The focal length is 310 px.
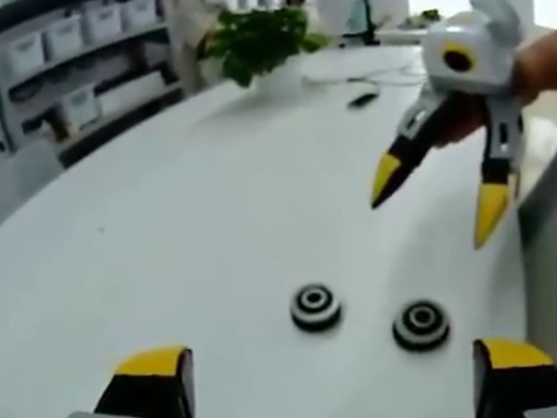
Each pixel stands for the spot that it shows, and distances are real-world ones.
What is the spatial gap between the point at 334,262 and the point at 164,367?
0.236 metres

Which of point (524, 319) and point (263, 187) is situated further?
point (263, 187)

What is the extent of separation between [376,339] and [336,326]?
0.036m

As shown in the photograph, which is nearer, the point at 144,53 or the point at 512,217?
the point at 512,217

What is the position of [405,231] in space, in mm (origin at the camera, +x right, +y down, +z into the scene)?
(137, 25, 317)

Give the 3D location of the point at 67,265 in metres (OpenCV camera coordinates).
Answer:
(-0.343, 0.089, 0.410)

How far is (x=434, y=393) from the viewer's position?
170mm

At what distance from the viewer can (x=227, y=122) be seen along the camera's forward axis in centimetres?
81.1

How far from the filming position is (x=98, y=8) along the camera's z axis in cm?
187.7

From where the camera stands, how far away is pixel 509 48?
0.545ft

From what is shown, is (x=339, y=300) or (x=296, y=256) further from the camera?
(x=296, y=256)

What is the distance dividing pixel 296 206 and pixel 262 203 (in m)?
0.051

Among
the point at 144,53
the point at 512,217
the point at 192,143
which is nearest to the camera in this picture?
the point at 512,217

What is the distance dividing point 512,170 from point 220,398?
0.293 meters

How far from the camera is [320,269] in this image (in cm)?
30.3

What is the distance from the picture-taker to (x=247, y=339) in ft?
0.827

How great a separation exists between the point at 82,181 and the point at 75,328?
1.835 feet

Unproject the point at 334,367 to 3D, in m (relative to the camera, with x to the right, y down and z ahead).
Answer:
(0.039, 0.121, 0.212)

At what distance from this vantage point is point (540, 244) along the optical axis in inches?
10.03

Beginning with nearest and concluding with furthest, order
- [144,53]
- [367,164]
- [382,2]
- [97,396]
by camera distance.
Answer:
1. [97,396]
2. [367,164]
3. [144,53]
4. [382,2]

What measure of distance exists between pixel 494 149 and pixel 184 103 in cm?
124.5

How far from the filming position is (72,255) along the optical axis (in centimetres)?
43.3

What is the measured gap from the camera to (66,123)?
181.1 centimetres
